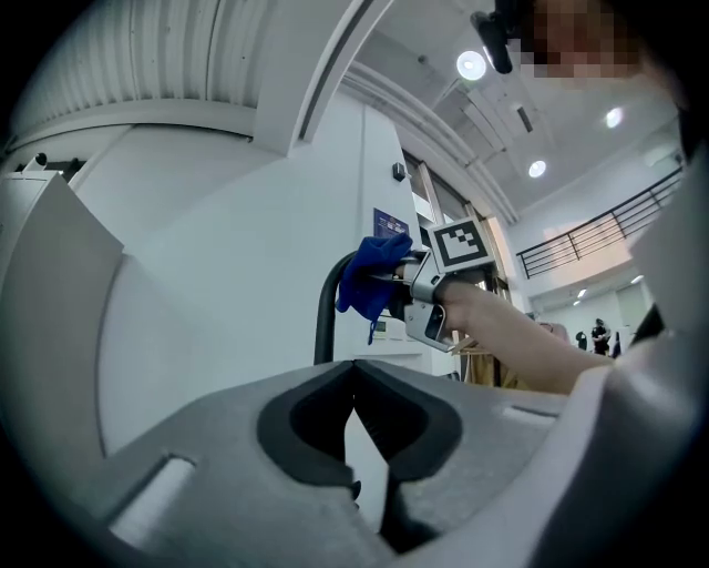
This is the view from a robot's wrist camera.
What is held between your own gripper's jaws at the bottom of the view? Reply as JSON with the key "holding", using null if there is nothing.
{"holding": null}
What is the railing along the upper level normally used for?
It is normally used to keep people from falling off the edge.
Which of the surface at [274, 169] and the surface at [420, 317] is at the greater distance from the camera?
the surface at [274, 169]
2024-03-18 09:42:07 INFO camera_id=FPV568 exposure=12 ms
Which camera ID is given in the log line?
The camera ID is FPV568.
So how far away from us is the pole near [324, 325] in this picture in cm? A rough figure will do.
21 cm
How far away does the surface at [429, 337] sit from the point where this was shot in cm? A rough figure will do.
19 cm
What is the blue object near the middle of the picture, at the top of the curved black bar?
It is a piece of blue cloth.
